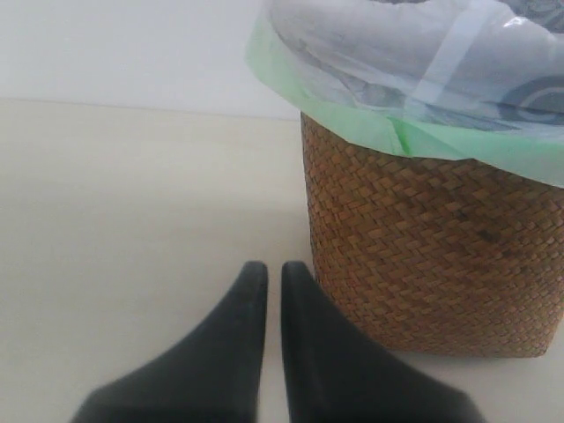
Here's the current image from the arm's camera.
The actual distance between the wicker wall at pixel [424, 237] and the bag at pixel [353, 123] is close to 8.1 cm.
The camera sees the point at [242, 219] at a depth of 45.1 cm.
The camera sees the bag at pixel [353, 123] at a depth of 20.8 cm.
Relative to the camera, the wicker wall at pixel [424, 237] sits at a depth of 24.2 cm.
